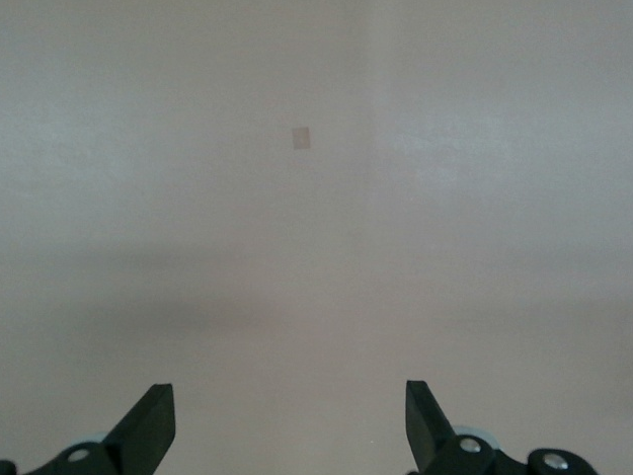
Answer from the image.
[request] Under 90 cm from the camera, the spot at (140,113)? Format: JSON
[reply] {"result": true}
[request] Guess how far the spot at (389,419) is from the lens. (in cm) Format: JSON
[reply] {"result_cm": 59.9}
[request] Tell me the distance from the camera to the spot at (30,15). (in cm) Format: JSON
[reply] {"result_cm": 50.9}
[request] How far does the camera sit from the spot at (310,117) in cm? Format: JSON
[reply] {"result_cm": 53.7}
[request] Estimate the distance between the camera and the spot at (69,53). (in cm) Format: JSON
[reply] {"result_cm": 51.6}
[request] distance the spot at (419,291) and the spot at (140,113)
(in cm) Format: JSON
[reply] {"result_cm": 46.2}
